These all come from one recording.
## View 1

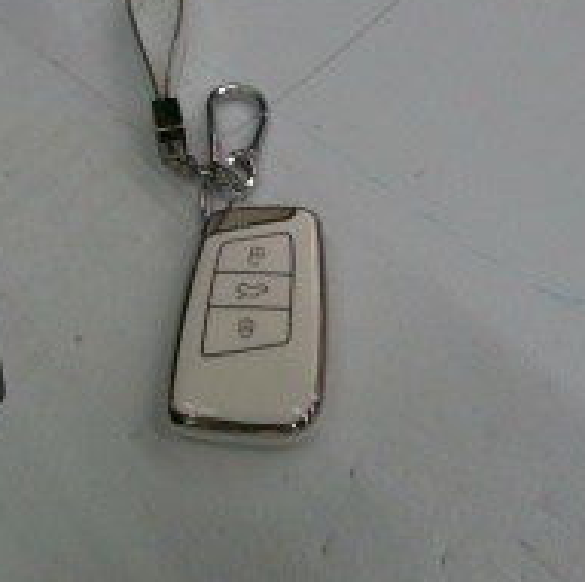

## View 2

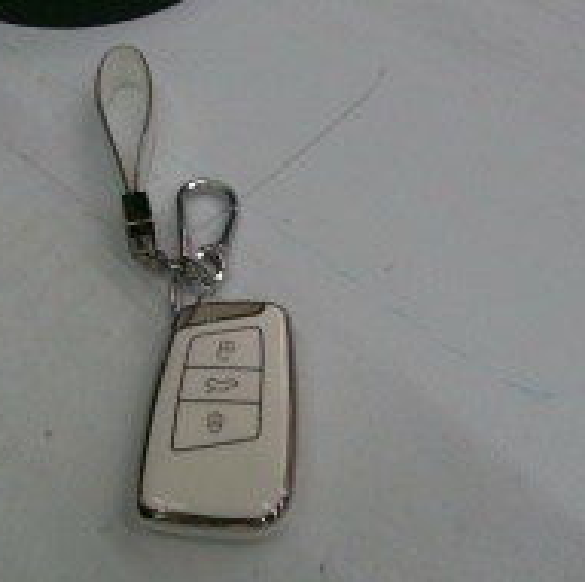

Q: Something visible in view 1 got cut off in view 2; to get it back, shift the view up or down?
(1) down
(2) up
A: (1)
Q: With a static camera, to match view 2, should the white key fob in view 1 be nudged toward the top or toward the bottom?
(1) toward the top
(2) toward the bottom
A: (2)
